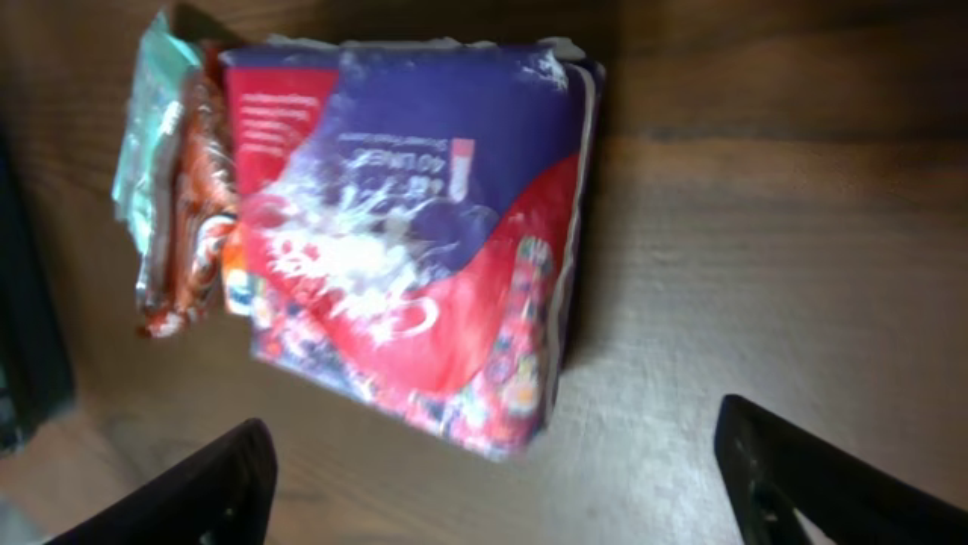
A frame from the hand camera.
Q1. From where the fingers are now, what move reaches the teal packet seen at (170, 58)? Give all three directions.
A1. 6.0 inches to the left, 2.6 inches up, 7.4 inches forward

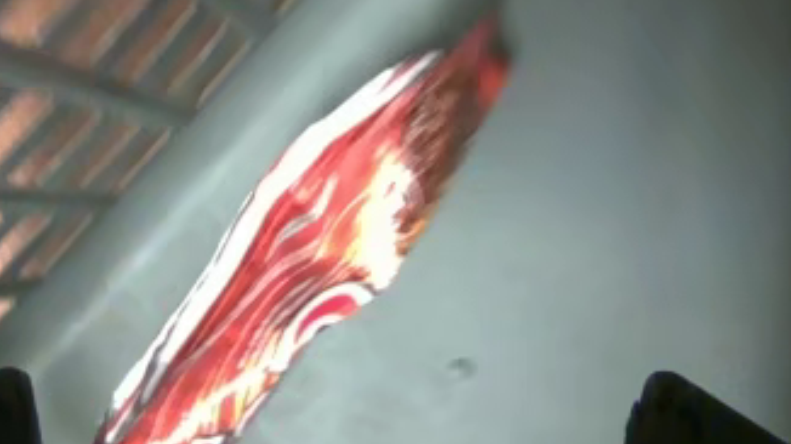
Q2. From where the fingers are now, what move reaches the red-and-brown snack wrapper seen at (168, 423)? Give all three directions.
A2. 2.0 inches to the left, 4.6 inches down, 4.4 inches forward

